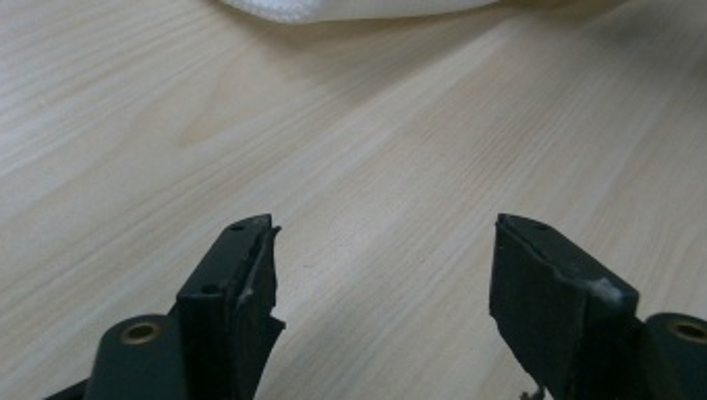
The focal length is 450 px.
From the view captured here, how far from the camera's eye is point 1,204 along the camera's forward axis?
0.482 ft

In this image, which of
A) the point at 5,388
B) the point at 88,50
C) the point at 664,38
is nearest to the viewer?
the point at 5,388

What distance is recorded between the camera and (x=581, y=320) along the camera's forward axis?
71 mm

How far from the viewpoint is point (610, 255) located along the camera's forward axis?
167mm

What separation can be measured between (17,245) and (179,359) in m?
0.115

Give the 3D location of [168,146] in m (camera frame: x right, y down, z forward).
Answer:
(-0.070, -0.020, 0.171)

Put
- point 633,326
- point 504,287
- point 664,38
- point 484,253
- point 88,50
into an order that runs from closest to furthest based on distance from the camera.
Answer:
point 633,326 → point 504,287 → point 484,253 → point 88,50 → point 664,38

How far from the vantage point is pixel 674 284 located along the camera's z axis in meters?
0.164

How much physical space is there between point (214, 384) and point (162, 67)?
164 mm

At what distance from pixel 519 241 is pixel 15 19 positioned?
23.3 cm

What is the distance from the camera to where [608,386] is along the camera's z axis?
7.3 centimetres

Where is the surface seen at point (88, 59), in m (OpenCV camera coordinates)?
(-0.114, -0.060, 0.193)

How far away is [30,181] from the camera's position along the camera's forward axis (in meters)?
0.154

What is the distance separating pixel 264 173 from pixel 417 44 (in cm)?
11.0

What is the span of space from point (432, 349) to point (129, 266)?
98 mm

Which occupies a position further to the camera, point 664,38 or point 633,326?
point 664,38

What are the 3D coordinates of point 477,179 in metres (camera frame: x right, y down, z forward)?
(0.050, -0.008, 0.181)

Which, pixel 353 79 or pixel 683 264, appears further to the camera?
pixel 353 79

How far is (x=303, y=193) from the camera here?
0.166 metres

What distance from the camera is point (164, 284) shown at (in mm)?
138

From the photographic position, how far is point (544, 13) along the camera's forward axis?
261mm
